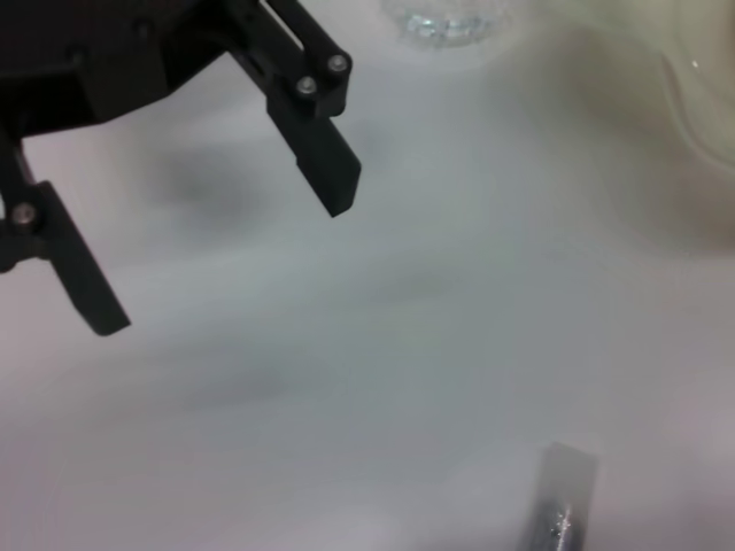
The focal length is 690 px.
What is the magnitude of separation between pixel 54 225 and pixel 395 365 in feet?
0.390

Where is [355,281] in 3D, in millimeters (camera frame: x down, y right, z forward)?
(2, -7, 241)

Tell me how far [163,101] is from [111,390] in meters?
0.119

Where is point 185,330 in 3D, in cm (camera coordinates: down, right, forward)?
(1.8, -6.5, 23.9)

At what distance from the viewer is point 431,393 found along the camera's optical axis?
8.77 inches

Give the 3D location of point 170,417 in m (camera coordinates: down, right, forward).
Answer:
(0.045, -0.066, 0.226)

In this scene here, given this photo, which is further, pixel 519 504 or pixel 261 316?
pixel 261 316

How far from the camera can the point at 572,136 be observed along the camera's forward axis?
0.259 m

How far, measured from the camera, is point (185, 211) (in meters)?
0.259

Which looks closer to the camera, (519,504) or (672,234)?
(519,504)

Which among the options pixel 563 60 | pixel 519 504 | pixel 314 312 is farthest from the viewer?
pixel 563 60

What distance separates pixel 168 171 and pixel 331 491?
136 millimetres

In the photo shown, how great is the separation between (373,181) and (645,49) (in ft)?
0.384

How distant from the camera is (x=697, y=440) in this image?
211 mm

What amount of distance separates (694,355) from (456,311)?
7.5 cm

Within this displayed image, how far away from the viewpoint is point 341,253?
24.6 cm

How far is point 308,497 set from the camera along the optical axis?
8.36 inches

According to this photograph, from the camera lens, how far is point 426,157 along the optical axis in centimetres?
26.0

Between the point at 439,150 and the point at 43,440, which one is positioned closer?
the point at 43,440

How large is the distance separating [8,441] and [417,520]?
0.440 ft

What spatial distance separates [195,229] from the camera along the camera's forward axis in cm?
25.5

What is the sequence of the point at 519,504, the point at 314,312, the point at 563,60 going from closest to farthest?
the point at 519,504
the point at 314,312
the point at 563,60

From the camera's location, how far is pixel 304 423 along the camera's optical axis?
0.222m
